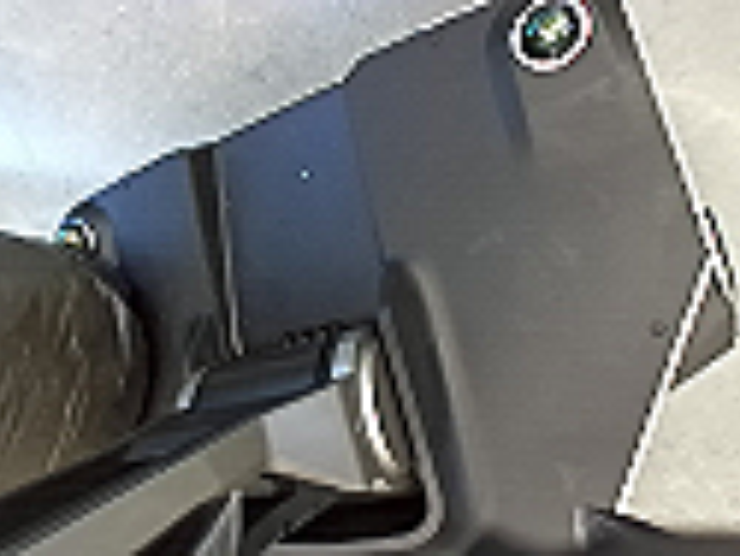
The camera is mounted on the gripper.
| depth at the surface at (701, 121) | 0.648 m |
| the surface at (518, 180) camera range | 0.431 m |
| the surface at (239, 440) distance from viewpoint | 0.281 m |
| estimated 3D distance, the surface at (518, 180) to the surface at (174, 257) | 0.355 m |
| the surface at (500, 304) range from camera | 0.426 m |
